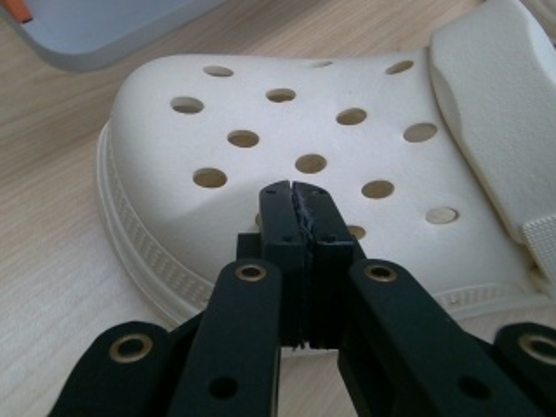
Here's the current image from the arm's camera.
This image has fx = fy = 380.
depth reading for the spot at pixel column 37, row 66 ... 175 millimetres
depth reading for the spot at pixel column 32, row 297 ... 139 millimetres
depth reading for the spot at pixel column 523, row 138 ... 123 millimetres
depth reading for the spot at pixel column 315, row 306 ... 84 millimetres
depth reading for the spot at pixel column 503, row 117 ... 116 millimetres
